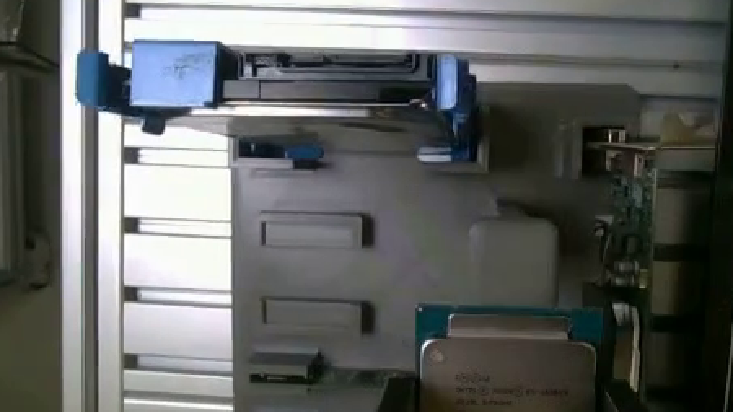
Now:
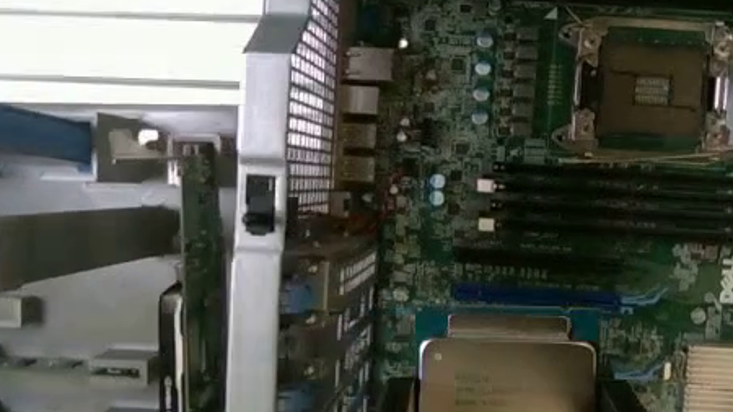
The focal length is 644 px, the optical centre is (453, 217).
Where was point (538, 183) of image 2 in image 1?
out of view
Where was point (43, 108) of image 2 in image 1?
hidden
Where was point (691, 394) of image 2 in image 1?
out of view
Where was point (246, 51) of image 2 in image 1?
out of view
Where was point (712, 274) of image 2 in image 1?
out of view
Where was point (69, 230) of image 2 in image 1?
hidden
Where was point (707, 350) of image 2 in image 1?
out of view
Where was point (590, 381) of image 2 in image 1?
on the gripper
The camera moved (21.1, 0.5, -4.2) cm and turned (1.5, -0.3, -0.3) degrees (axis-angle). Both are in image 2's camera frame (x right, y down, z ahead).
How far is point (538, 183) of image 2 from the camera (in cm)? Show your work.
Match in image 1: out of view, so can't triangulate
Depth: about 35.2 cm
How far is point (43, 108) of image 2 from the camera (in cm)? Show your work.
Match in image 1: hidden, so can't triangulate
Depth: about 39.5 cm
